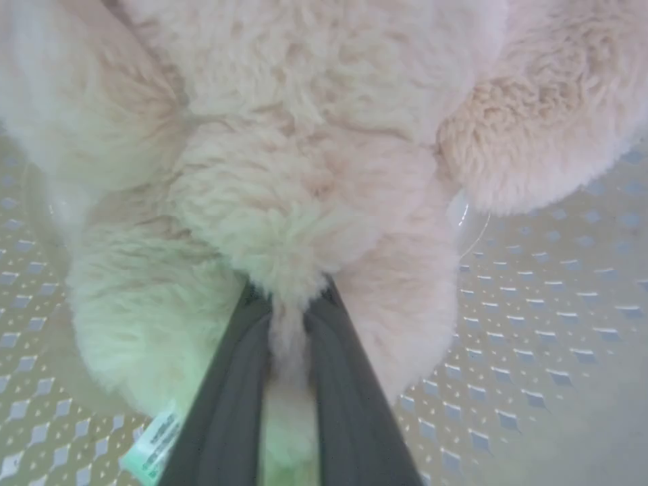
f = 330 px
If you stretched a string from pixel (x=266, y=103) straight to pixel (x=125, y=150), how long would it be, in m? 0.041
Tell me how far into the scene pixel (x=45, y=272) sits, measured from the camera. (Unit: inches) 6.0
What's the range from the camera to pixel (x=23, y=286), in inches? 5.5
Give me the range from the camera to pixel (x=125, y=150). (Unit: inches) 3.3
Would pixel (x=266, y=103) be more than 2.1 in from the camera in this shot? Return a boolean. True
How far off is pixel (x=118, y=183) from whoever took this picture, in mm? 92
